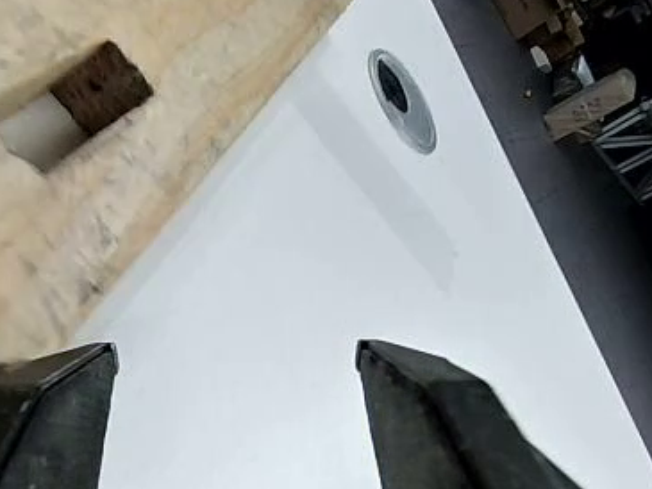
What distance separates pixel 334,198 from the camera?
21.0cm.
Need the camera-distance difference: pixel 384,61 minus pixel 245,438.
17.0cm.
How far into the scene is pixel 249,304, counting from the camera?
14.9cm.
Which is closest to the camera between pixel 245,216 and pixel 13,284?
Pixel 13,284.
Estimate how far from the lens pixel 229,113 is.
14.2cm.
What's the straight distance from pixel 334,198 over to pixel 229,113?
7.5cm.
